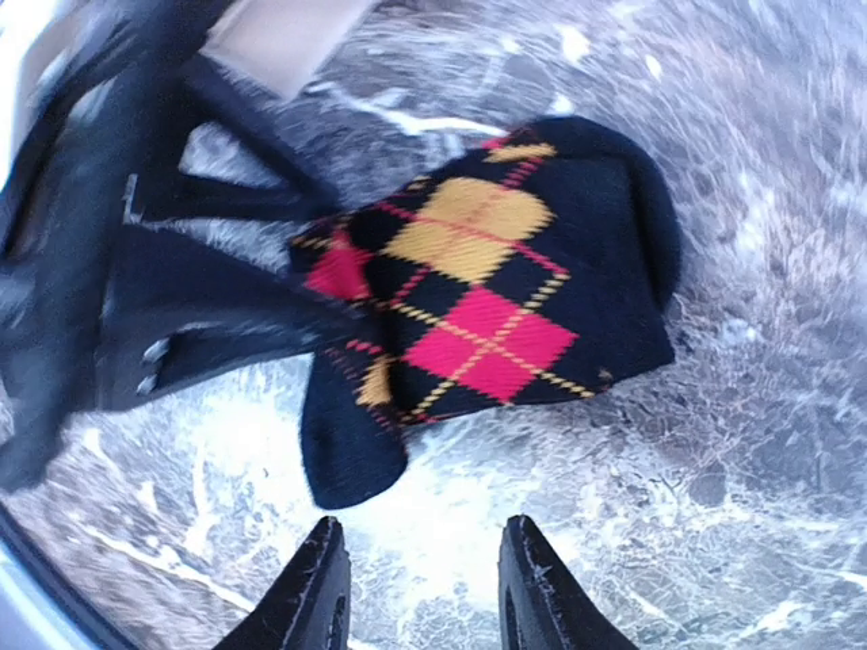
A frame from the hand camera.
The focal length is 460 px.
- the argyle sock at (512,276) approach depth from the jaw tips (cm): 7
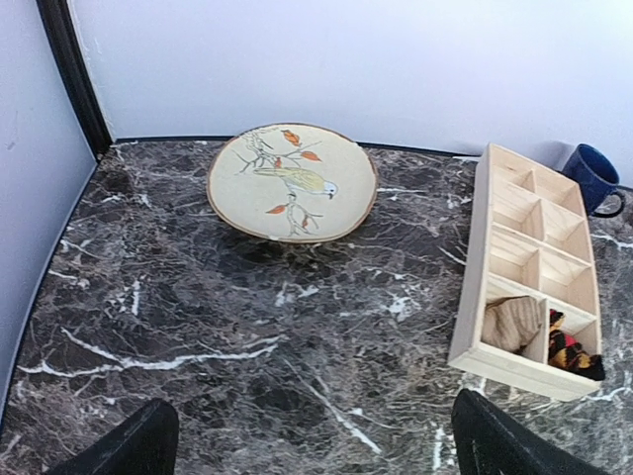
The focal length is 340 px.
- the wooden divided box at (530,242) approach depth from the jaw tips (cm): 24
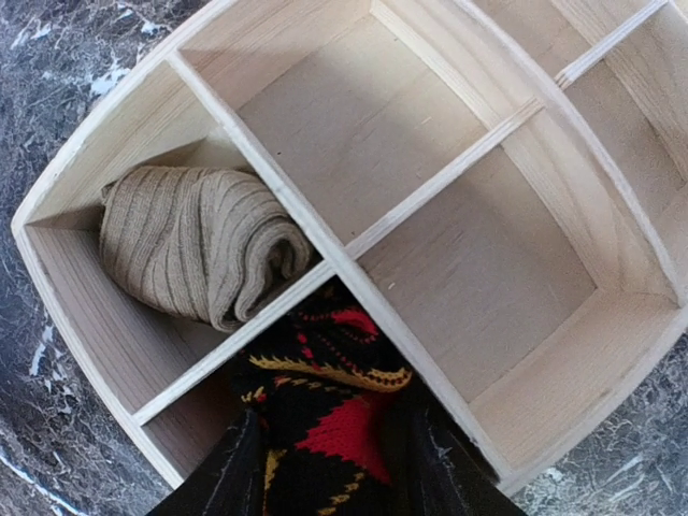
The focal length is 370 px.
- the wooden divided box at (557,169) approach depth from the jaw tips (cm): 4
